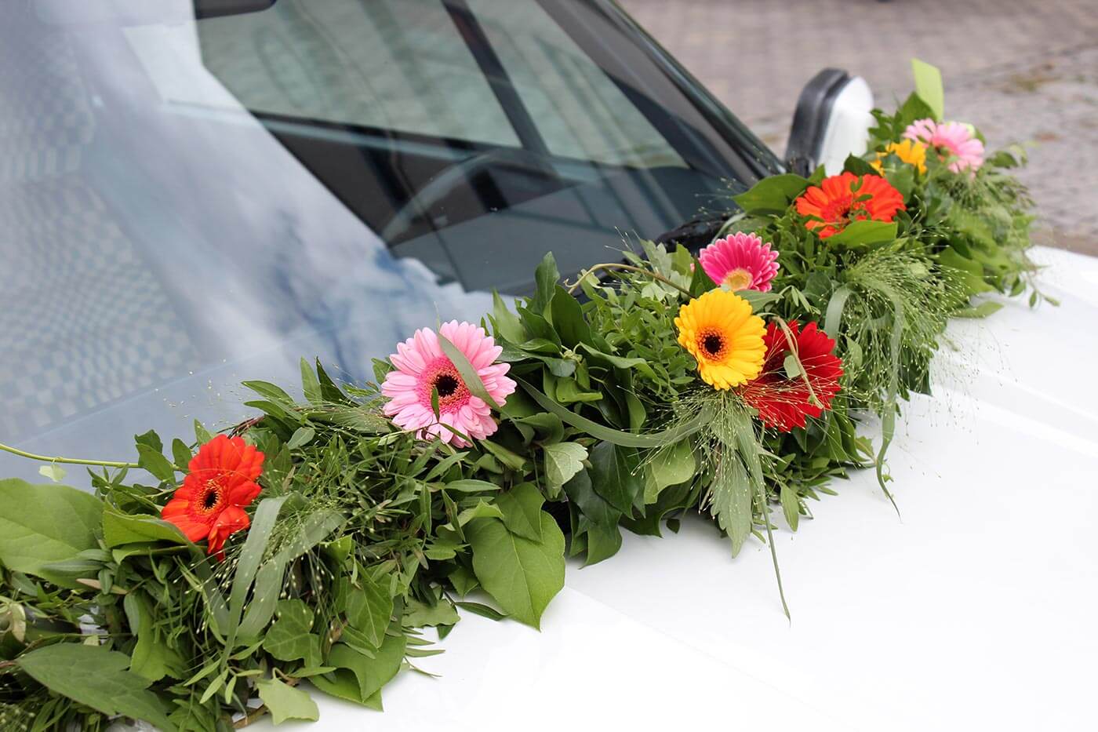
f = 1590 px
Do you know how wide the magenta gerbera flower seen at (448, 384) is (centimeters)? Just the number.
10.6

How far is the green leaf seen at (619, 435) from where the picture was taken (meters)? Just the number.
1.343

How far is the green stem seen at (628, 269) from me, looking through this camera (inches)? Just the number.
59.1

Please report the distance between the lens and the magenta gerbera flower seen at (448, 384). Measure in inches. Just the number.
53.2

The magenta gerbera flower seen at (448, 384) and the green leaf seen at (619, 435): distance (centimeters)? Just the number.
15.2

